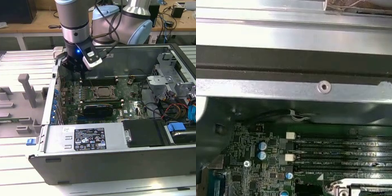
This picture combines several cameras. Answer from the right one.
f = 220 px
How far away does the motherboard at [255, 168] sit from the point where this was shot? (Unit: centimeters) 21.9 centimeters
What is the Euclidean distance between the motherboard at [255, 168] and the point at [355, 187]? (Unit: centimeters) 10.0 centimeters
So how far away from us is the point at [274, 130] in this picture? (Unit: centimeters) 22.8 centimeters
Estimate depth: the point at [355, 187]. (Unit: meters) 0.214 meters
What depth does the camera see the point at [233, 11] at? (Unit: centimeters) 27.2 centimeters
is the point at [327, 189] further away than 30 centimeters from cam No
